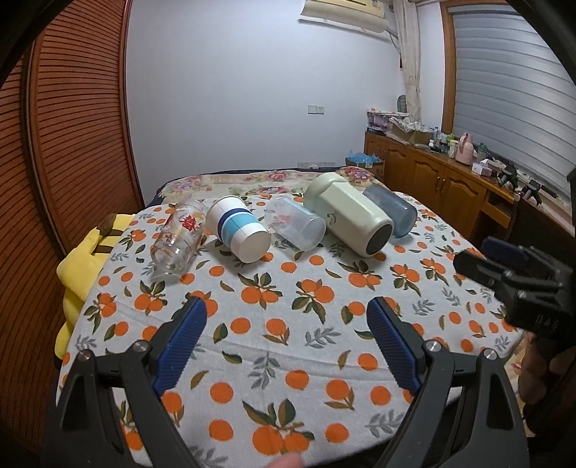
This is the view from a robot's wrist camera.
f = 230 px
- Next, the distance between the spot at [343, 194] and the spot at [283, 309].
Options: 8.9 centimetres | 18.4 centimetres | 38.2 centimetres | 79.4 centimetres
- 18.4 centimetres
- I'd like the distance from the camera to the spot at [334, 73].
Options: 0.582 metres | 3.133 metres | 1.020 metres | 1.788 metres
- 1.788 metres
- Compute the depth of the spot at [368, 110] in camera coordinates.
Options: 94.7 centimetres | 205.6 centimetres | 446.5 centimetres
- 205.6 centimetres
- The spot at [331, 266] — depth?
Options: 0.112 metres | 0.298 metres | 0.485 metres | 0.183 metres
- 0.298 metres
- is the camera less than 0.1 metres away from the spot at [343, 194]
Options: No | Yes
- No
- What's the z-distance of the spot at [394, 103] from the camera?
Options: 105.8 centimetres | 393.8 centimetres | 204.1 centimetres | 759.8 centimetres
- 204.1 centimetres
